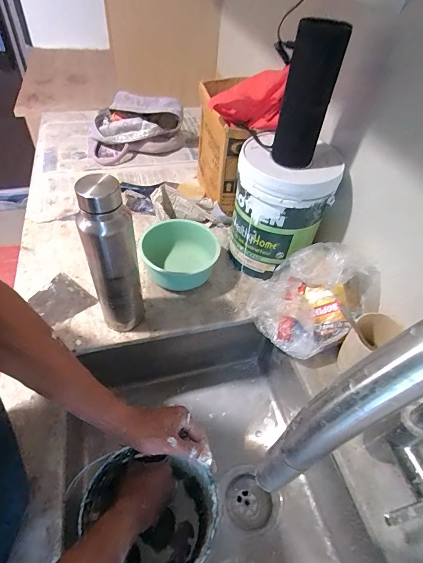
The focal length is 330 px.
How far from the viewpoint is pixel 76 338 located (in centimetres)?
55.4

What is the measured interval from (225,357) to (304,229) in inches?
13.68

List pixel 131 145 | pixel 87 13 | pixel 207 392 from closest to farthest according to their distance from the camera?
pixel 207 392
pixel 131 145
pixel 87 13

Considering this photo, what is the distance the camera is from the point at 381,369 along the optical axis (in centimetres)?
14.0

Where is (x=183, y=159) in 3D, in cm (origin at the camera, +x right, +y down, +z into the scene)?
(-8.1, -35.3, 94.5)

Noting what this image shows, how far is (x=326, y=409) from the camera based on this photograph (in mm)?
159

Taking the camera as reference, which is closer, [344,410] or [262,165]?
[344,410]

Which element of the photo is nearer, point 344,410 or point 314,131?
point 344,410

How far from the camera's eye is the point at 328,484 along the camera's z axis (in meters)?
0.563

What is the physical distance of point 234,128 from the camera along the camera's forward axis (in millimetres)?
597

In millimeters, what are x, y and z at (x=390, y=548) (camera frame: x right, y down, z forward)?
(215, 321, 402)

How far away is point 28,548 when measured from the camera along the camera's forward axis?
37.5cm

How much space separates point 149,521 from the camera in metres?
0.432

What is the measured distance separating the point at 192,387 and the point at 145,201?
0.448 meters

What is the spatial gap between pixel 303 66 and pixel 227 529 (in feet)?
2.576

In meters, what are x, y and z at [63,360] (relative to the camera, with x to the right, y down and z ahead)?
(-0.185, 0.099, 0.412)

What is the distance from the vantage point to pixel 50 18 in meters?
1.381

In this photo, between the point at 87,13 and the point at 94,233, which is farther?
the point at 87,13

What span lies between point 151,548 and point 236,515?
0.522 ft

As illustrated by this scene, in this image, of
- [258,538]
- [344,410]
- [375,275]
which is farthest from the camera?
[258,538]

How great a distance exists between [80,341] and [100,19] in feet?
4.887

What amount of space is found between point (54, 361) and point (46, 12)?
64.74 inches

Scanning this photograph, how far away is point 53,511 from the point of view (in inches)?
15.86
